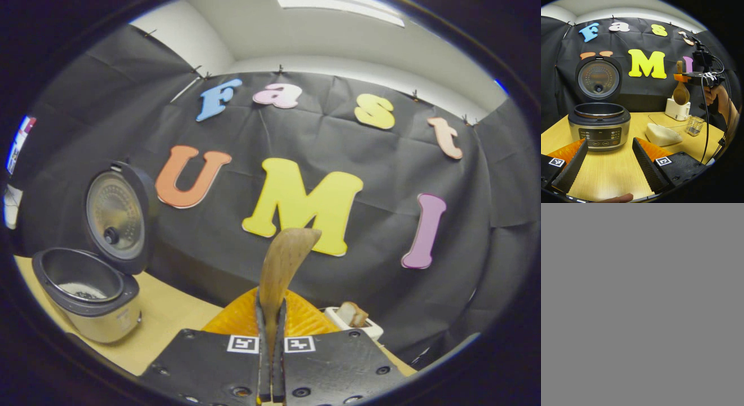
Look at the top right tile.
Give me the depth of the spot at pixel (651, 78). 0.726 metres
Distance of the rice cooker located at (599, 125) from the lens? 0.195 metres
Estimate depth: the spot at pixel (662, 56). 0.699 metres
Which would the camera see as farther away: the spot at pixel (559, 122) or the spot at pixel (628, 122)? the spot at pixel (559, 122)
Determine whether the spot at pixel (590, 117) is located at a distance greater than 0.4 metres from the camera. no
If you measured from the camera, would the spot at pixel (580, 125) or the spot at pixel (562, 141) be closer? the spot at pixel (580, 125)
